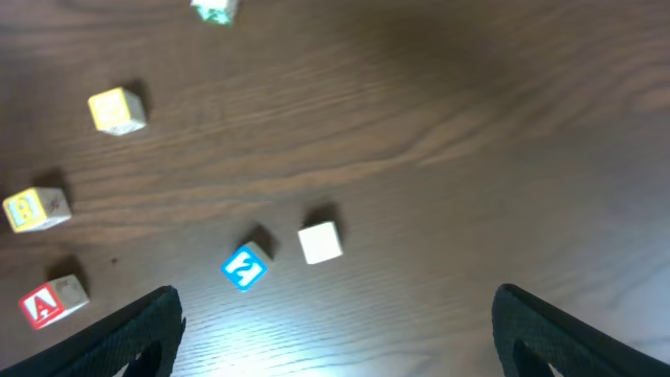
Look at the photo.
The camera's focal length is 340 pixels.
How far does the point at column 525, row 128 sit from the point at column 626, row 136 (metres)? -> 0.103 metres
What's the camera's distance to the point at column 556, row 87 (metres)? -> 0.335 metres
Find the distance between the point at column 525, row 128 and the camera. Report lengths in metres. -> 0.333 metres
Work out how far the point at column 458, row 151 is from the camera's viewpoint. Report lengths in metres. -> 0.331 metres
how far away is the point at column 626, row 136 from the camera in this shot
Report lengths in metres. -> 0.335 metres
